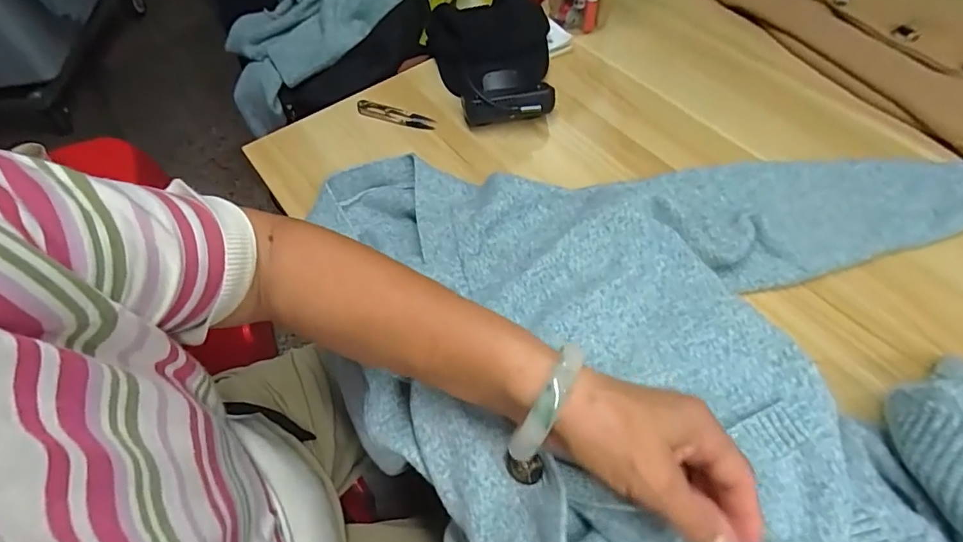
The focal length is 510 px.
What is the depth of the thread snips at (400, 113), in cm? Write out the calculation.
Endpoints: (356, 106), (435, 126)
Physical size ≈ 10.0 cm
Apparent size = √((435 − 356)² + (126 − 106)²) = 81 px
Distance = focal length × physical size / apparent size = 510 × 10.0 / 81 = 63.0 cm
